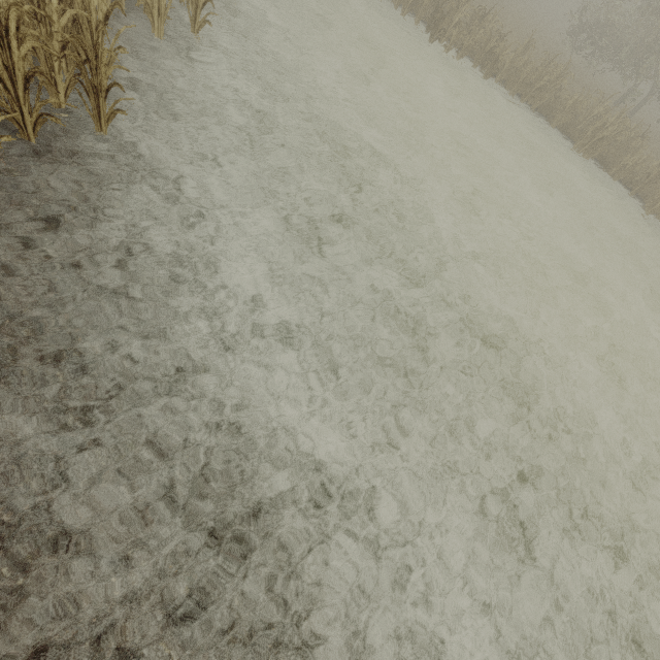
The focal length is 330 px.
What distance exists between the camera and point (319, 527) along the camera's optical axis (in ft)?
11.6

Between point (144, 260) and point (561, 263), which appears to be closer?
point (144, 260)

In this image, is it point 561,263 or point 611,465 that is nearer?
point 611,465

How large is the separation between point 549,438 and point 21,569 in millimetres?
7016

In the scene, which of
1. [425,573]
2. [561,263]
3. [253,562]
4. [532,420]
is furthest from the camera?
[561,263]

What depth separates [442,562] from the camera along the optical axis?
3.92 m

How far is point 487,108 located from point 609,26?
1581 cm

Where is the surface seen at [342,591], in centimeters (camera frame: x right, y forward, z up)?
(13, 333, -264)

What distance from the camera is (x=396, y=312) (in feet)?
18.7

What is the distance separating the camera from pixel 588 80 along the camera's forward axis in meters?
26.4

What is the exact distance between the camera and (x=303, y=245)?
5496mm

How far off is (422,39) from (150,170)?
625 inches

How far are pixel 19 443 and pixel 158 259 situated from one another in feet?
7.83

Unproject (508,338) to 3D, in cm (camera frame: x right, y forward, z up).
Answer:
(367, 678, -18)

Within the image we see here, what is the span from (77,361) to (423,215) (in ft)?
23.4

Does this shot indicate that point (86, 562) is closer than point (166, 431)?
Yes

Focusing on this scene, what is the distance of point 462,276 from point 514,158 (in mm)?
8834

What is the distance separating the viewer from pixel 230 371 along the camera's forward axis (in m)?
3.92

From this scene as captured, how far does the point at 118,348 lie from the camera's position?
3.52 metres

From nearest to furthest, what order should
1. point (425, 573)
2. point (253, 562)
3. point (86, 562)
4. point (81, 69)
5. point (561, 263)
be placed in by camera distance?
point (86, 562) → point (253, 562) → point (425, 573) → point (81, 69) → point (561, 263)

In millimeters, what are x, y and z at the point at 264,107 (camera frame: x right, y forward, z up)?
(-1377, 6941, 4675)

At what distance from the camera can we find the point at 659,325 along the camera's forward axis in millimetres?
10625
